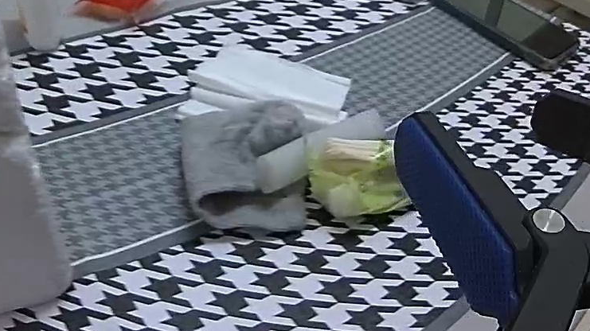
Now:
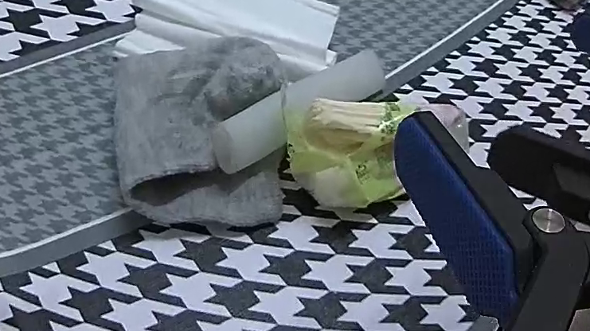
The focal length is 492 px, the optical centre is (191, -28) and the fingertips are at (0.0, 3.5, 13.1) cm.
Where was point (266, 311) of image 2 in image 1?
[295, 290]
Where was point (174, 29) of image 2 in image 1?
[222, 98]
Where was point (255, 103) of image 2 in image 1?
[285, 144]
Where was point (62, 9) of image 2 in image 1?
[131, 84]
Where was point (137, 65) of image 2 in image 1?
[197, 121]
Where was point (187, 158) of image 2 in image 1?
[238, 181]
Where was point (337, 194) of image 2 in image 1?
[346, 205]
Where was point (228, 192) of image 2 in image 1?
[266, 208]
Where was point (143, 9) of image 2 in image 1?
[197, 84]
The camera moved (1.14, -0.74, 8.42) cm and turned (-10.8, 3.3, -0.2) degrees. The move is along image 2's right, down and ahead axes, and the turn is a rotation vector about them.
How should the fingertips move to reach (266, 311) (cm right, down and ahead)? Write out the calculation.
Match in image 1: (295, 290)
Lens distortion: large, but it has little effect on this depth
Without the rotation = (295, 290) rotated by (10.8, -3.3, 0.2) degrees = (257, 170)
Disparity in y = 170 - 311 = -141 px
Pixels from centre = 170 - (-28) = 198 px
Depth = (focal length * move down - pixels from centre * move ahead) / disparity = (492 * (-0.74) - 198 * 8.42) / (-141) = (-364.08 - 1667.16) / (-141) = -2031.24 / (-141) = 14.4 cm
Right of the camera ~ 2.7 cm
Down from the camera ~ 12.1 cm
Offset = (right, down, depth) - fingertips = (2.7, 12.1, 14.4) - (0.0, 3.5, 13.1) = (2.7, 8.6, 1.3) cm
Between the fingers? no
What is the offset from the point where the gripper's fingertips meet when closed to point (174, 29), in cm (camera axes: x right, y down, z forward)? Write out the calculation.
Match in image 1: (222, 98)
Lens distortion: too large to triangulate
Depth ~ 27.2 cm
Right of the camera = (x - centre x) * depth / focal length = (174 - 191) * 27.2 / 492 = -0.9 cm
Down from the camera = (y - centre y) * depth / focal length = (29 - (-28)) * 27.2 / 492 = 3.2 cm
Offset = (right, down, depth) - fingertips = (-0.9, 3.2, 27.2) - (0.0, 3.5, 13.1) = (-0.9, -0.3, 14.1) cm
Between the fingers? no
